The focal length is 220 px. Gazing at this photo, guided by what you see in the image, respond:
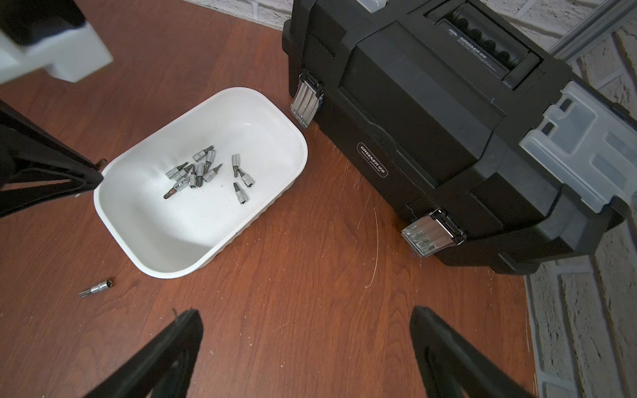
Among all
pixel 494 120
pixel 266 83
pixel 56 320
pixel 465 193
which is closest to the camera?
pixel 494 120

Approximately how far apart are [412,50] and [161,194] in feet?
1.174

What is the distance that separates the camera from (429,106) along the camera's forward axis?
0.219m

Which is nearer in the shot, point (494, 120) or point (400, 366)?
point (494, 120)

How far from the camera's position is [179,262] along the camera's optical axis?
0.290m

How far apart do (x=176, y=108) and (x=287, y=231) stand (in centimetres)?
26.7

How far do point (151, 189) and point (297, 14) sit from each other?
0.292 m

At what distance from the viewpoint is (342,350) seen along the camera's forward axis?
11.46 inches

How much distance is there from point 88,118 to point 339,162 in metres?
0.401

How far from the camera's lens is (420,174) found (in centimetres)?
26.0

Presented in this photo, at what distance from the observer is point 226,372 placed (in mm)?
267

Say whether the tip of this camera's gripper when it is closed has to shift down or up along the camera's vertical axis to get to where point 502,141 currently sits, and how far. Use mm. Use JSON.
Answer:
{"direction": "up", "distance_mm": 97}

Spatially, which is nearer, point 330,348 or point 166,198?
point 330,348

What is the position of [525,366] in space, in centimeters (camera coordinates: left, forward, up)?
(-30.9, 31.7, -22.5)

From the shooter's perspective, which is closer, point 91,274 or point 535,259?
point 535,259

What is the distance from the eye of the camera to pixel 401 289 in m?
0.326

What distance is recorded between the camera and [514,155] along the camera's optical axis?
0.655ft

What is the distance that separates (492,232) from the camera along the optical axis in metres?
0.236

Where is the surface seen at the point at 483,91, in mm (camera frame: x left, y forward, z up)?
(-172, 219, 96)

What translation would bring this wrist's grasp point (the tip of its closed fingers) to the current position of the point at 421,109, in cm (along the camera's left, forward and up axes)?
(-11.2, 12.8, 13.1)

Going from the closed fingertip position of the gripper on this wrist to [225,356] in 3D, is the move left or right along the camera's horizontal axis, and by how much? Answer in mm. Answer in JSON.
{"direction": "left", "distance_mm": 102}

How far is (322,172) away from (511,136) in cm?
23.3

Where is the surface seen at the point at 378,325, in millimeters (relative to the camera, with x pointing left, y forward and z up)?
(-96, 306, -166)

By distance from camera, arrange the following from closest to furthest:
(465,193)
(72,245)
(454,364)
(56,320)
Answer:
1. (454,364)
2. (465,193)
3. (56,320)
4. (72,245)

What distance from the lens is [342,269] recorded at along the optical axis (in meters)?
0.324

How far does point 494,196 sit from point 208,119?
1.202 ft

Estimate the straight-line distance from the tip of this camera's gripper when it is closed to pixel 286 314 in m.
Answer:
0.225
